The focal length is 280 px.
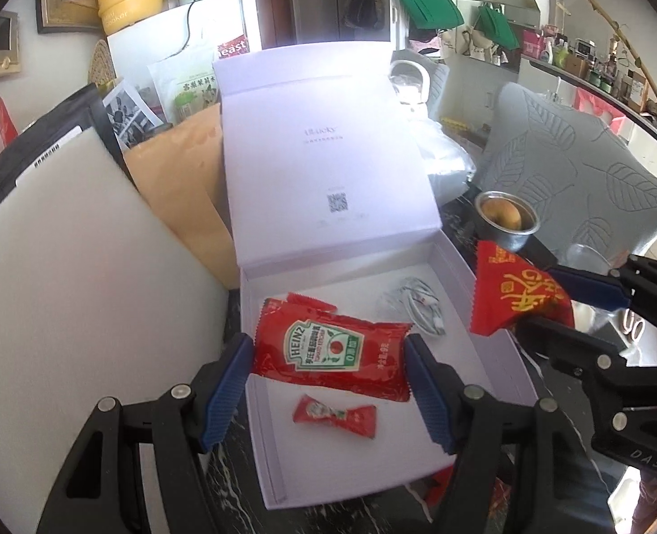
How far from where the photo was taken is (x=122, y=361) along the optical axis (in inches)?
5.67

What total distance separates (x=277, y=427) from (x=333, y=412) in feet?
0.182

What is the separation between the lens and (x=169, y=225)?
0.236 meters

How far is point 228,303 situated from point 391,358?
0.811 ft

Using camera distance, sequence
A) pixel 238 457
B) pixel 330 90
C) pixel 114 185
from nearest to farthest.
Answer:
pixel 114 185
pixel 238 457
pixel 330 90

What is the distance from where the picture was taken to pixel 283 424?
0.217m

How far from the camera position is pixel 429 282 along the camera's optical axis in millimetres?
311

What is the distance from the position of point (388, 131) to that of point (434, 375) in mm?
292

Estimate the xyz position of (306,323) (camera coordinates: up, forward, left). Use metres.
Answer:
(-0.025, 0.120, 0.010)

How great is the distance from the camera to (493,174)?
488 mm

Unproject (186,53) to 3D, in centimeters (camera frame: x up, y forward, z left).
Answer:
(45.3, 39.4, 30.4)

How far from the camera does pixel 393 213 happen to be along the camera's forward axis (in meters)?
0.285

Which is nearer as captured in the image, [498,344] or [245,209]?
[498,344]

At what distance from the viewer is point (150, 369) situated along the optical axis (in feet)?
0.551

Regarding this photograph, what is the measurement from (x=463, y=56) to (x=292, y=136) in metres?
2.352

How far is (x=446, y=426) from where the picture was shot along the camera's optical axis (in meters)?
0.065

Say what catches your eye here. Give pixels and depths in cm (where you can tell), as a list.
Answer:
- open box (494, 359): 21.8 cm
- metal bowl (508, 221): 30.5 cm
- small candy (335, 416): 20.6 cm
- table (338, 530)
- coiled cable (416, 303)

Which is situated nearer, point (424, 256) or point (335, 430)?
point (335, 430)
